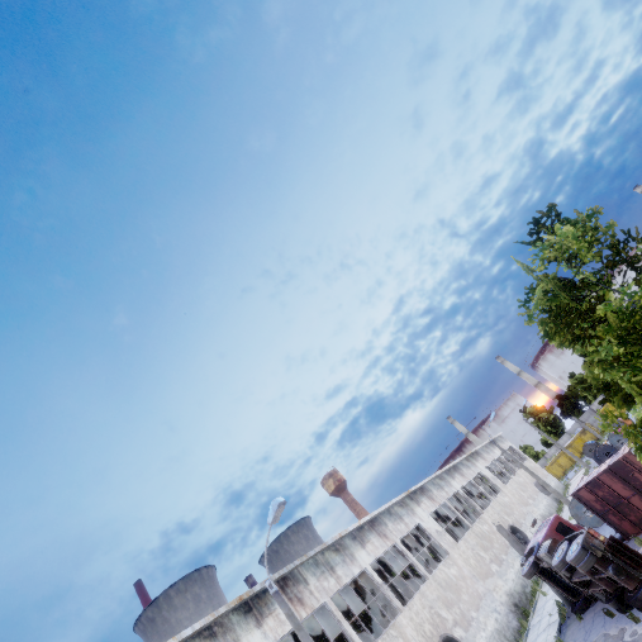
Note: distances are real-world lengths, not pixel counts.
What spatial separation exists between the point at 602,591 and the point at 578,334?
15.7 m

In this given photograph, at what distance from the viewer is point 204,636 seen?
14.4 metres

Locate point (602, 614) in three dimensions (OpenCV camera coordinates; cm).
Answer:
(1212, 1285, 1817)

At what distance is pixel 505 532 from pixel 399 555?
97.8ft

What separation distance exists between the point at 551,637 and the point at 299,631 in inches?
645

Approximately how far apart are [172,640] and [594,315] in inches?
640

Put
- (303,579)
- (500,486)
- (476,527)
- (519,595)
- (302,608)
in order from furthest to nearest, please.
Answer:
(500,486) > (476,527) > (519,595) > (303,579) > (302,608)

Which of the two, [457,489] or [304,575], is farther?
[457,489]

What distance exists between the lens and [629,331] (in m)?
8.81

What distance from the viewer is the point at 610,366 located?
2067cm

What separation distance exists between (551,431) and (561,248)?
79313mm

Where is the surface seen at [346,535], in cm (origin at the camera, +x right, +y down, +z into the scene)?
(136, 1254, 2336)

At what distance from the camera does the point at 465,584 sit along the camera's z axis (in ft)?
84.4

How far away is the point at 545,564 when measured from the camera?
67.1 ft

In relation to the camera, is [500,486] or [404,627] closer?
[404,627]

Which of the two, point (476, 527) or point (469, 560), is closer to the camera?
point (469, 560)

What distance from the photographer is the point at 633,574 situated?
15.9 metres

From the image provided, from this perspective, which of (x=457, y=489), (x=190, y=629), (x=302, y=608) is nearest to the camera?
(x=190, y=629)

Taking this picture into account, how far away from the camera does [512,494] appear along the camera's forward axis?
43.1 metres

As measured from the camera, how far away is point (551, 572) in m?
20.7

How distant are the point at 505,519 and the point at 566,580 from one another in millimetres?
19078

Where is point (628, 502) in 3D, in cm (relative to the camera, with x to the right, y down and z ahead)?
(1531, 918, 2127)

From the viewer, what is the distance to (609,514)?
74.0 ft
